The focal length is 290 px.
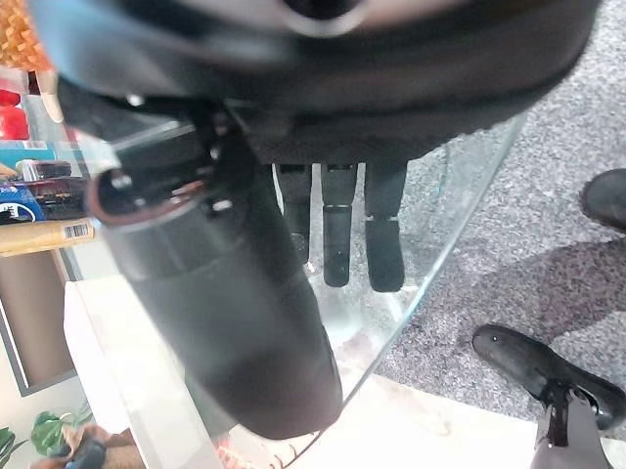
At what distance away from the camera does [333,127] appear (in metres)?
0.06

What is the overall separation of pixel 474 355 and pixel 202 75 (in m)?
0.63

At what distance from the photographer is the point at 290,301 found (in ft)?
0.26

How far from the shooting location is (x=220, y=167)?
0.191 ft

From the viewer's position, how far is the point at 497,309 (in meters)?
0.51

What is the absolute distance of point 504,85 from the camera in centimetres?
5.1

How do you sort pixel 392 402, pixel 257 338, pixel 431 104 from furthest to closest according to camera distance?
pixel 392 402 → pixel 257 338 → pixel 431 104

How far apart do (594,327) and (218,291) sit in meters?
0.58

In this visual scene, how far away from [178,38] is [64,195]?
1.833 ft

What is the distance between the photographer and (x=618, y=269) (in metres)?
0.40

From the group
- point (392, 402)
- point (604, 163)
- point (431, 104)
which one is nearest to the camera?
point (431, 104)

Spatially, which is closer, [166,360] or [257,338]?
[257,338]

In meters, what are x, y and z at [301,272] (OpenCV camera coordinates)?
(-0.003, 0.008, 0.085)

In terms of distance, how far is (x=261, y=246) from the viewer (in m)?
0.07

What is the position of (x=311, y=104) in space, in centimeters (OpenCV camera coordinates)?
(0.0, -2.7, 5.7)

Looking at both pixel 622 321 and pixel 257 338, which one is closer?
pixel 257 338

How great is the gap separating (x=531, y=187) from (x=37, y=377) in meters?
1.86

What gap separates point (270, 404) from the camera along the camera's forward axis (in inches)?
3.59

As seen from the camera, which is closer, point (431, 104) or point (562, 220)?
point (431, 104)

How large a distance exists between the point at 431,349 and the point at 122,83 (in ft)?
2.15

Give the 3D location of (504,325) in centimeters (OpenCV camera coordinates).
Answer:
(32.9, 14.0, 50.6)

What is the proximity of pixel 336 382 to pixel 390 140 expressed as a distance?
8.4cm

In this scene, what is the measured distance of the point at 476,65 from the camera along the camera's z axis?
0.05m
